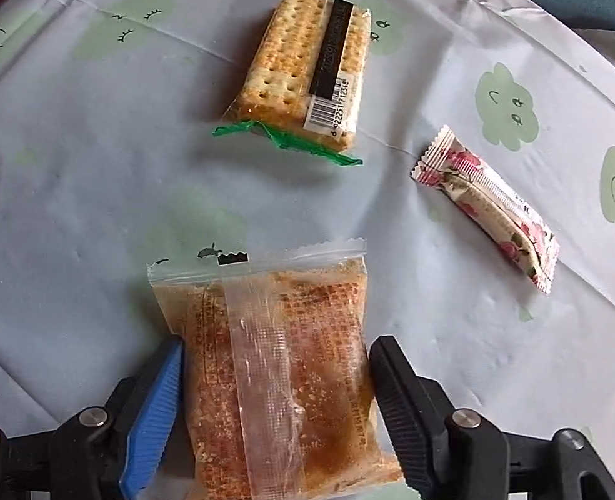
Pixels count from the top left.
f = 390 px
I'm wondering how far the point at column 314, row 204 is from the point at column 540, row 147. [cm] Number only. 13.8
Report the depth difference of the point at column 540, row 147 with respect to the point at column 65, row 438. [cm] Number only. 11.9
The point at column 83, row 140 to the point at column 65, row 438, how far, in cm? Number only. 12.6
